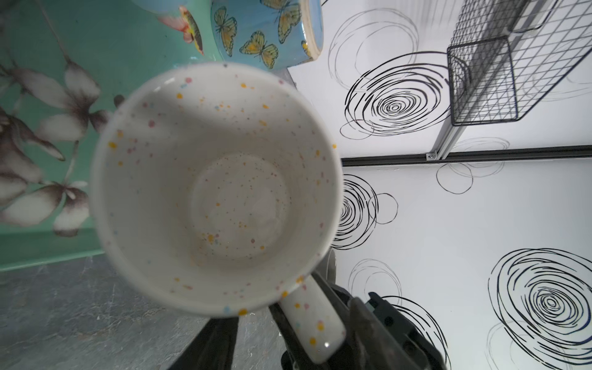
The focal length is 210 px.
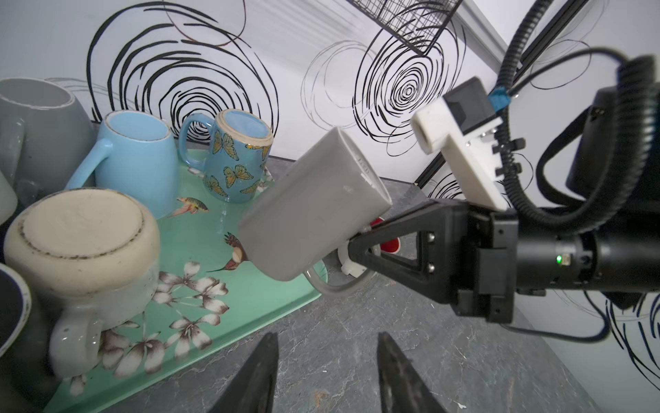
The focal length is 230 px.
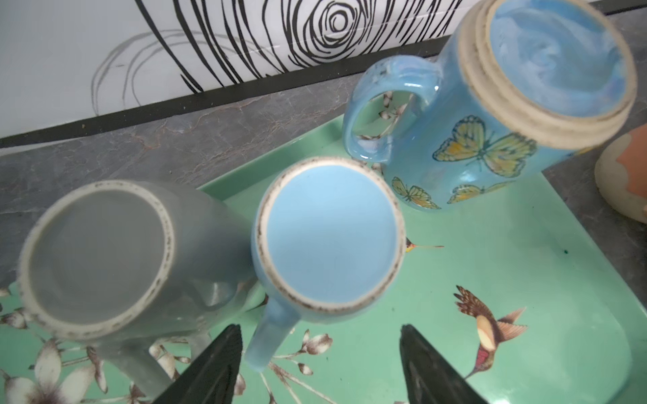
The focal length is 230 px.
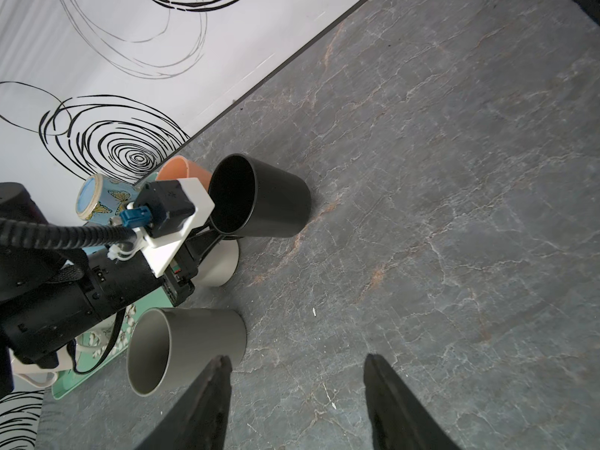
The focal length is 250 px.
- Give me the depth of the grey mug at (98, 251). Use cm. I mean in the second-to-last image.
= 8.2
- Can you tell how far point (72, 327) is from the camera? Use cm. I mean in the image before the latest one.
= 7.4
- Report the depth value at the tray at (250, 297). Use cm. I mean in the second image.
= 29.6
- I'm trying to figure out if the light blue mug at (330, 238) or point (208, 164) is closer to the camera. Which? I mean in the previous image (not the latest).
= light blue mug at (330, 238)
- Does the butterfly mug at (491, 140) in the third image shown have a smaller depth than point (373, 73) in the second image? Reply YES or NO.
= YES
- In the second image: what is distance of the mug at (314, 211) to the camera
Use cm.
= 17.2
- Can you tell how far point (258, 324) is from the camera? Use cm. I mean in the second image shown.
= 27.8
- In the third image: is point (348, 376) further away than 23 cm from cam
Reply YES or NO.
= NO
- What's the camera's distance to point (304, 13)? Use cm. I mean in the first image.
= 20.9
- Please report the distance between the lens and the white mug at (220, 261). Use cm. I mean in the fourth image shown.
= 34.7
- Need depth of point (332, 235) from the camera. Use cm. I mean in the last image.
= 31.3
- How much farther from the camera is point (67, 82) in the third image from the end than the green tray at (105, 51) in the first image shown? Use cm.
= 21.1
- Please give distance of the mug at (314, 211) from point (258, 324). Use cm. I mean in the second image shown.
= 18.1
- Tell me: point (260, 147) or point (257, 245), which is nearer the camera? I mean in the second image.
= point (257, 245)
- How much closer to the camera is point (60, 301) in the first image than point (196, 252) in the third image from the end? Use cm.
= 17.1
